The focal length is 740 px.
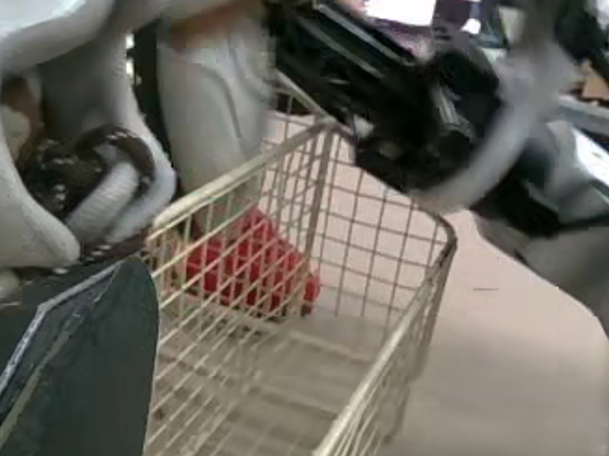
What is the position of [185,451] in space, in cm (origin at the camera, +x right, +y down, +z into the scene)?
(-4.9, 9.2, 30.7)

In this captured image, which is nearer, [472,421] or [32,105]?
[32,105]

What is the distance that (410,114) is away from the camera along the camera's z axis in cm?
29.4

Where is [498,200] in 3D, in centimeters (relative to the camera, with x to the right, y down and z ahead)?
(8.1, -1.2, 31.0)

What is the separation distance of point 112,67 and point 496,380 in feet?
0.94

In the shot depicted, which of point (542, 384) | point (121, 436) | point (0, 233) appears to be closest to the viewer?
point (121, 436)

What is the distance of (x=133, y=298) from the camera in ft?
0.30

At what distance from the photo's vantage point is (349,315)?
42.7 centimetres

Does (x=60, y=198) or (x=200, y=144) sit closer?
(x=60, y=198)

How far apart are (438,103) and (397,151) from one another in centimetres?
3.1

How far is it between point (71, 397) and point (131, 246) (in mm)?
106

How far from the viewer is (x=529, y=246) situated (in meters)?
0.32

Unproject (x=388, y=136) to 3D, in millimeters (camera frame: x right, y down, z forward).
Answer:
(34, -38, 303)

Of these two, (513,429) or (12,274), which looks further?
(513,429)

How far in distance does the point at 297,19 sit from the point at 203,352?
16.6 centimetres

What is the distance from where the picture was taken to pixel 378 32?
29.5 centimetres

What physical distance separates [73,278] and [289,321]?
0.33 meters

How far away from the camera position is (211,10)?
309 millimetres

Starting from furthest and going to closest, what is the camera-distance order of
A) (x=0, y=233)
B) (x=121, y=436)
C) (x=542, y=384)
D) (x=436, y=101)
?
(x=542, y=384) → (x=436, y=101) → (x=0, y=233) → (x=121, y=436)

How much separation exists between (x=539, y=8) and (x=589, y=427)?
211 mm

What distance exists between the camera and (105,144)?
0.550 feet

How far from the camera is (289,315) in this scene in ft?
1.35

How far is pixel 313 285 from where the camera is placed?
440mm
